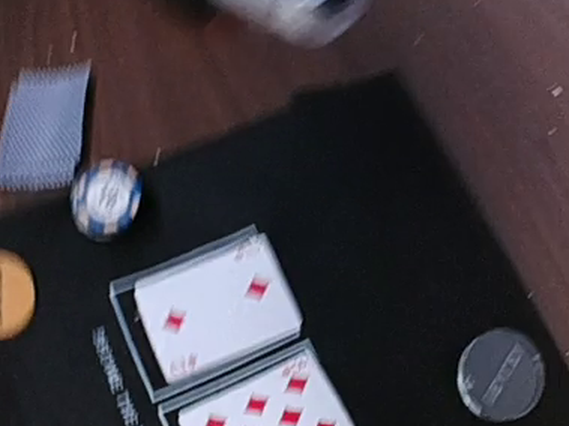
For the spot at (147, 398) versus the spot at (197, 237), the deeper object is the spot at (197, 237).
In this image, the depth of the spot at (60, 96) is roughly 39 cm.
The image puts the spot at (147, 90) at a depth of 40 cm.
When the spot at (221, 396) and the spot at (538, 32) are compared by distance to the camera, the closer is the spot at (221, 396).
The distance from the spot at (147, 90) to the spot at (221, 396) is 25 cm.
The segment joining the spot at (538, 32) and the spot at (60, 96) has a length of 48 cm.
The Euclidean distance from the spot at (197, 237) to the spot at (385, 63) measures 23 cm.
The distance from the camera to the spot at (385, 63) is 43 cm.
